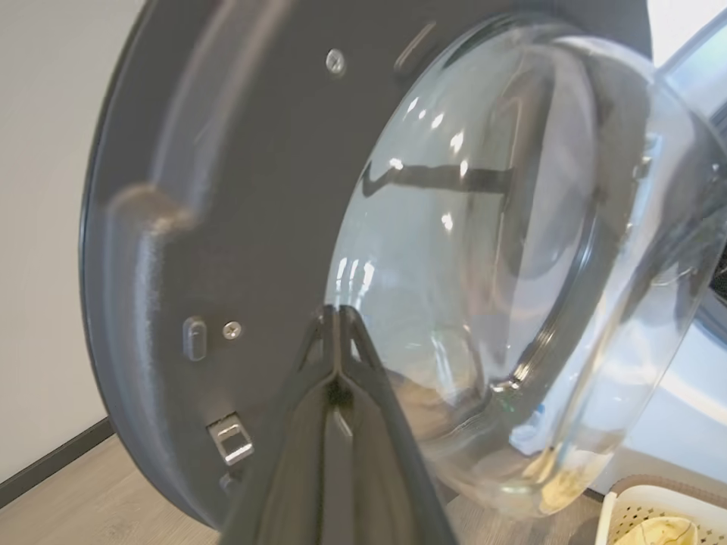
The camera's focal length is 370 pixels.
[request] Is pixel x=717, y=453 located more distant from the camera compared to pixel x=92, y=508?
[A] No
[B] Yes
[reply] [A]
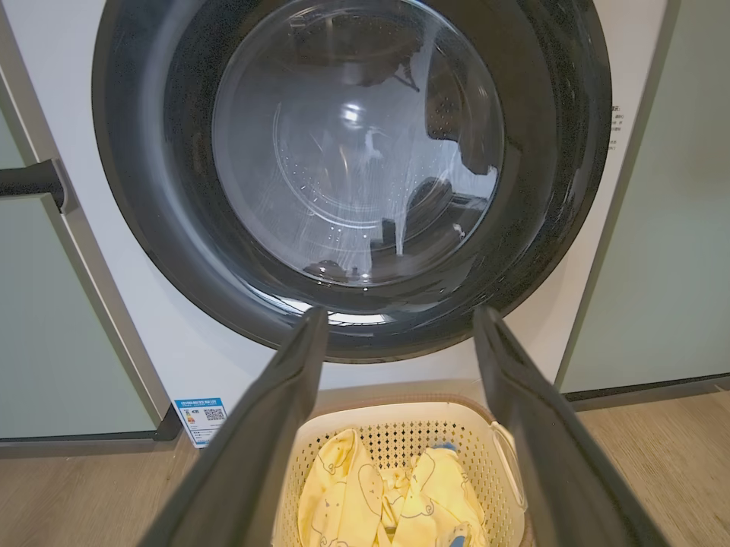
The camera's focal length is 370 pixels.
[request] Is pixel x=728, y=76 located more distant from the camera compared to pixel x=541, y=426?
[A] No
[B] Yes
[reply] [B]
